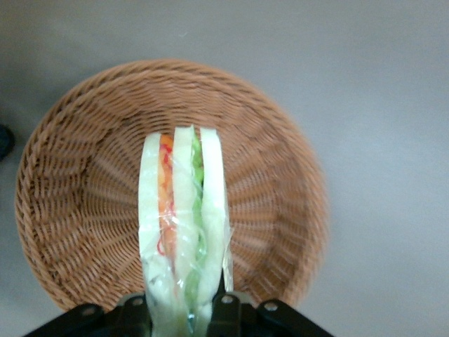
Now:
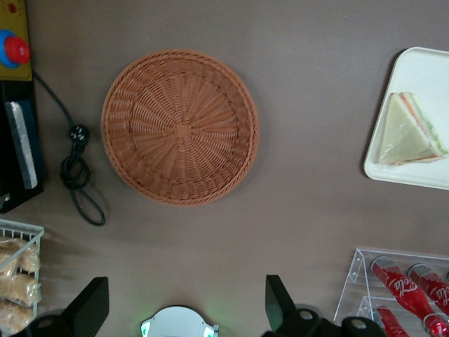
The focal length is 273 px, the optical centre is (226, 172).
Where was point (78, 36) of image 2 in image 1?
out of view
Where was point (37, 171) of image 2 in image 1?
out of view
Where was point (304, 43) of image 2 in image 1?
out of view
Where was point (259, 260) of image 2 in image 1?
out of view
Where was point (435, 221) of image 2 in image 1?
out of view
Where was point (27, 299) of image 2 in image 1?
out of view
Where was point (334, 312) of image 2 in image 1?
out of view
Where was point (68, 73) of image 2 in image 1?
[11, 28]
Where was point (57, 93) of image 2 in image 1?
out of view
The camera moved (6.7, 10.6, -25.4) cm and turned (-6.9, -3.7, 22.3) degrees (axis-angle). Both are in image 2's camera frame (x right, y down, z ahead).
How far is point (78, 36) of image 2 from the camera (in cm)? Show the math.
In image 1: out of view, so can't triangulate
Estimated depth ≈ 50.6 cm
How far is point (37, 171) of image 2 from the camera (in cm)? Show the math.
In image 1: out of view, so can't triangulate
Estimated depth ≈ 53.7 cm
